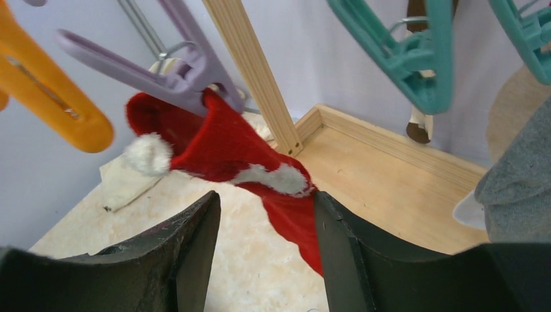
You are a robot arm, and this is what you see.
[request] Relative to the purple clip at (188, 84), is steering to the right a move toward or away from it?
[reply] Away from.
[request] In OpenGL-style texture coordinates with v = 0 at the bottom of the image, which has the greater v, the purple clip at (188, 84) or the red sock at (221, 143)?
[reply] The purple clip.
